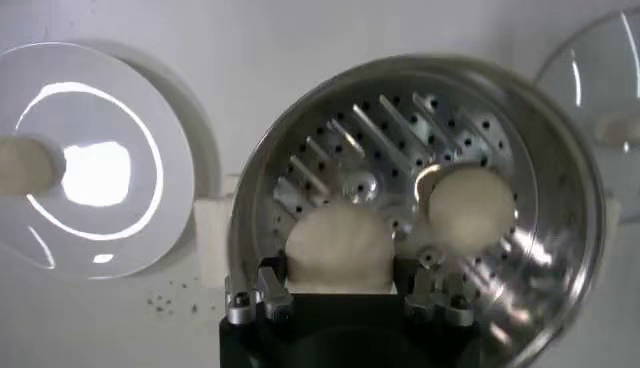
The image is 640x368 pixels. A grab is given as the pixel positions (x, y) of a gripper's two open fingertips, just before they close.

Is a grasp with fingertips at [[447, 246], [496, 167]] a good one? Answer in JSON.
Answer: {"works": true}

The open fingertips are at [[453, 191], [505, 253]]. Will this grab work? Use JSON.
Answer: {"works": false, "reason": "finger_hits_object"}

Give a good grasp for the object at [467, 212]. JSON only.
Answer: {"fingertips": [[436, 242], [498, 167]]}

